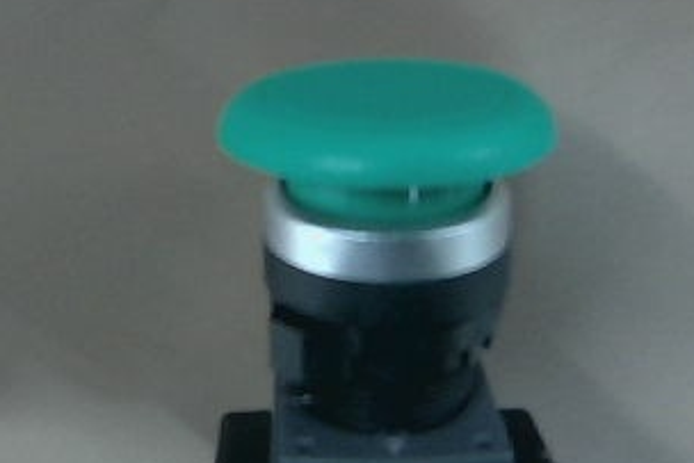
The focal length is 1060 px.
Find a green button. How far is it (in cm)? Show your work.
Pixel: (373, 140)
Endpoints: (222, 143), (551, 143)
Apparent span = 551 - 222 = 329 px
Actual span: about 4.2 cm
Depth = focal length * actual span / apparent span = 1060 * 4.2 / 329 = 13.5 cm
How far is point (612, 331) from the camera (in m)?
0.194
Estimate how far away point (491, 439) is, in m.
0.127
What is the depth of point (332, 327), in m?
0.127
